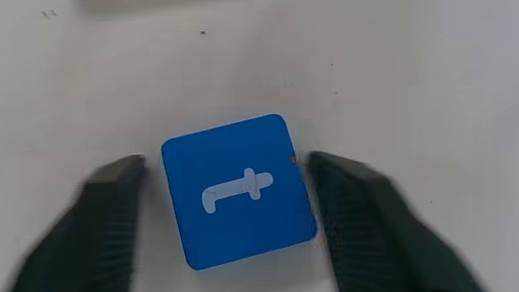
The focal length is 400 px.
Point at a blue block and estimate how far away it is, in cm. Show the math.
Location: (239, 197)
Endpoints: (222, 126), (254, 255)
Span in the image = √((254 − 222)² + (255 − 126)²) = 133 px
True span ≈ 3.3 cm
Distance from the camera = focal length × true span / span in the image = 400 × 3.3 / 133 = 9.9 cm
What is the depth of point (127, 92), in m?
0.124
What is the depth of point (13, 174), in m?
0.118
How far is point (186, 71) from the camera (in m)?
0.126
